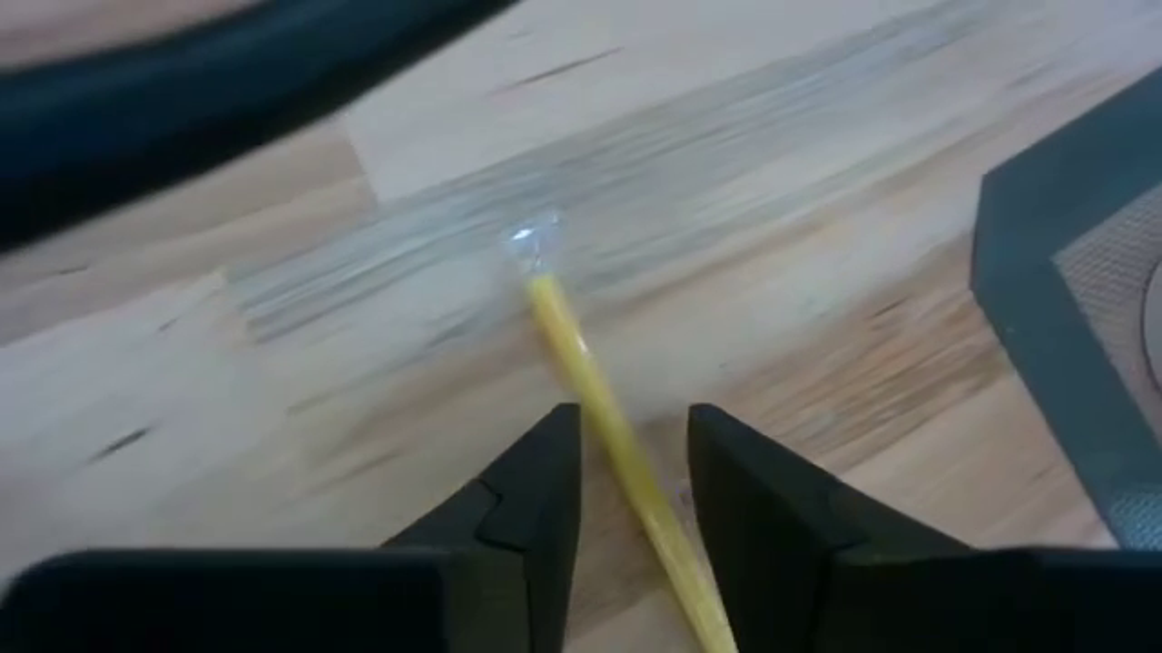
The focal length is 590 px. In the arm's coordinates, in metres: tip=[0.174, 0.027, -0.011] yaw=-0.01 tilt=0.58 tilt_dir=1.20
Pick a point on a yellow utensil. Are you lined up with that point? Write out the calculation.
Yellow utensil: at (585, 370)
Going straight down, the gripper lands at: (620, 435)
Error right in the picture ≈ -0.007 m
Error up in the picture ≈ 0.013 m
Picture right, in the arm's axes = (cos(yaw), sin(yaw)) = (cos(-0.01), sin(-0.01)) = (1.000, -0.010)
Picture up, in the arm's axes = (-sin(yaw), cos(yaw)) = (0.010, 1.000)
Move = error right * picture right + error up * picture up = -0.007 * (1.000, -0.010) + 0.013 * (0.010, 1.000) = (-0.007, 0.013) m
Target = tip + move = (0.174, 0.027) + (-0.007, 0.013) = (0.167, 0.040) m
Distance to move = sqrt((-0.007)^2 + 0.013^2) = 0.015 m
Lined up (within 0.02 m)? 0.015 < 0.02, so yes
